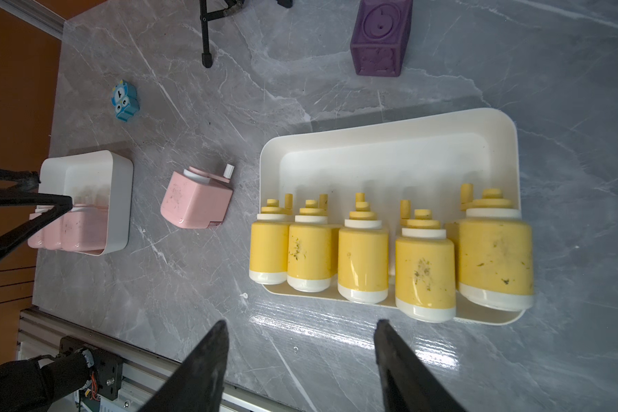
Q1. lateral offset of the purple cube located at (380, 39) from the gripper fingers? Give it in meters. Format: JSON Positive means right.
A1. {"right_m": 0.083}

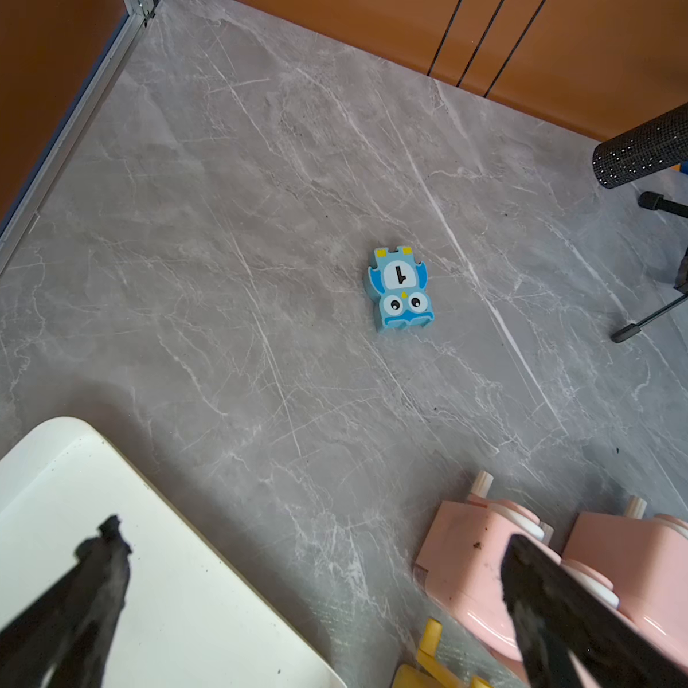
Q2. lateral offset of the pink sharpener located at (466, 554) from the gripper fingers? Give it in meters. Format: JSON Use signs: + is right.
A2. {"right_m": 0.090}

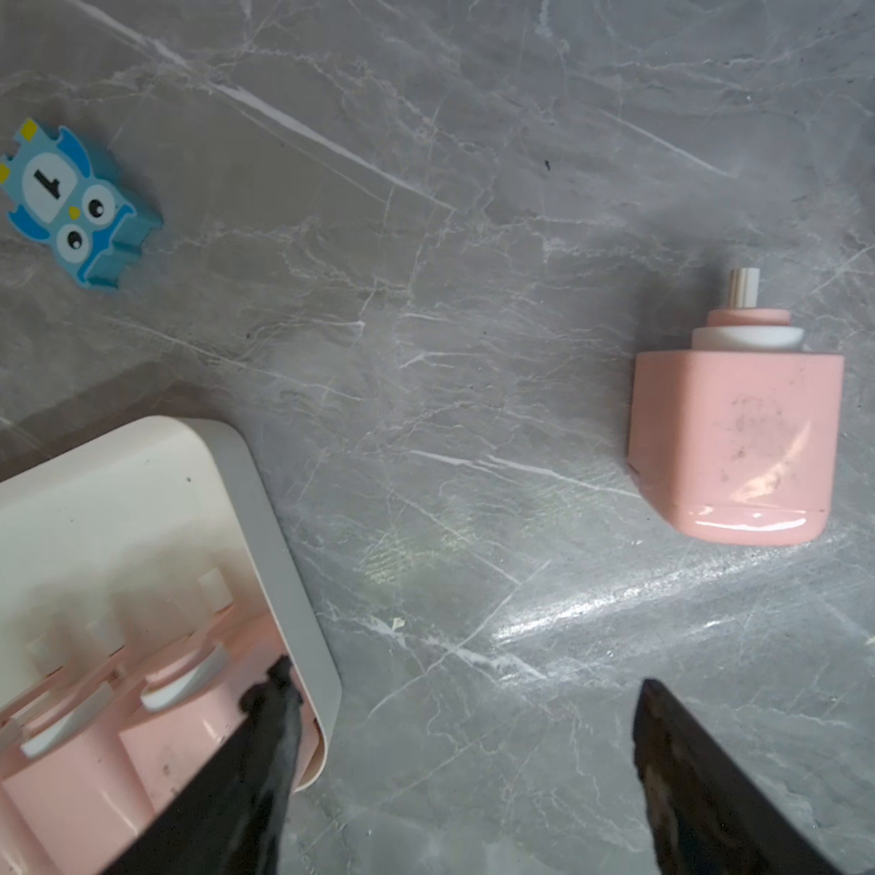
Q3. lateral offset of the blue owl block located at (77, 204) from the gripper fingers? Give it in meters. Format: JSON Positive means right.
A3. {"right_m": -0.192}

